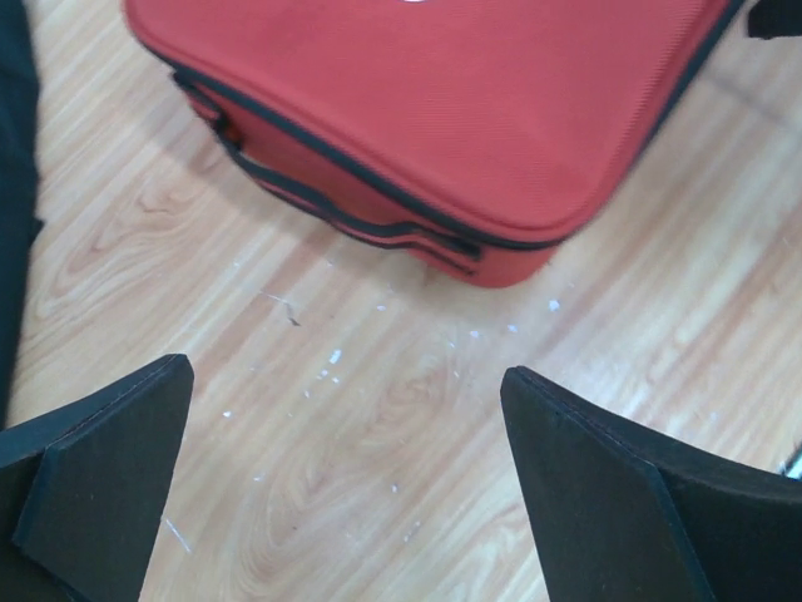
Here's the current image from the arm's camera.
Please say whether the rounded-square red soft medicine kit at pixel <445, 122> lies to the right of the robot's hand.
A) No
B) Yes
B
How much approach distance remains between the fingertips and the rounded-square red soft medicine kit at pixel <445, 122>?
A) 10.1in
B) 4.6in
B
